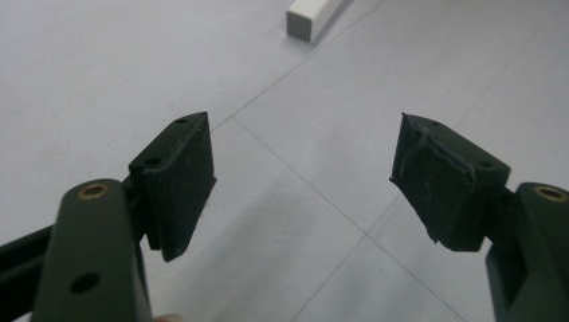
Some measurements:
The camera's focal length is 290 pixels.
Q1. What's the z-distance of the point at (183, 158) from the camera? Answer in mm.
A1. About 83 mm from the camera.

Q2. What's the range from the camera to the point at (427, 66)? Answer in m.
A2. It's 0.18 m away.

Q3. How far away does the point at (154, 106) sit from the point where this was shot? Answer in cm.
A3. The camera is 16 cm from the point at (154, 106).

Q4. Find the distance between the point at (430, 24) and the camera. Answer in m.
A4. 0.20 m or so.

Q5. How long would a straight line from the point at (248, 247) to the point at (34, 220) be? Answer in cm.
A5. My estimate is 10 cm.

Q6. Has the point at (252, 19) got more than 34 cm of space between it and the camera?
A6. no

